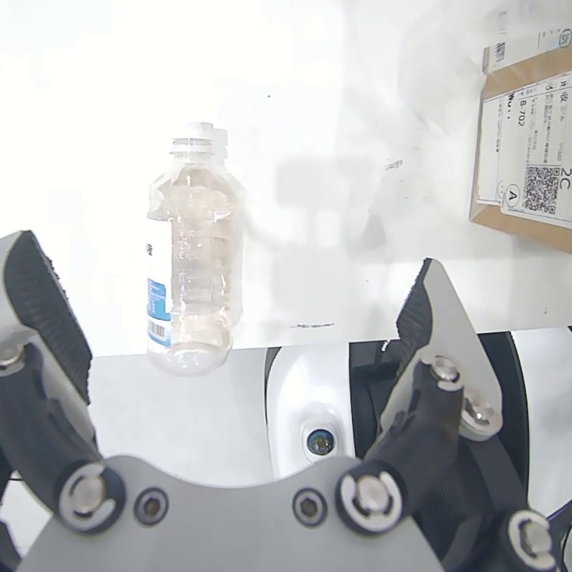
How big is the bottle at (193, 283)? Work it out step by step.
True size ≈ 18.9 cm
Edges: (193, 123), (193, 374)
Size in the image = 374 - 123 = 251 px
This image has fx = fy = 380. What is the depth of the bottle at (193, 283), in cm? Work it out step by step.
Distance = focal length × true size / size in the image = 380 × 18.9 / 251 = 28.6 cm
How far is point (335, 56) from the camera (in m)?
0.275
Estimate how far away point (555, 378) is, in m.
0.609
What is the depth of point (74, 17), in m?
0.282
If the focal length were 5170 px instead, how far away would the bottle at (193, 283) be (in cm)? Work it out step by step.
Distance = focal length × true size / size in the image = 5170 × 18.9 / 251 = 389.3 cm
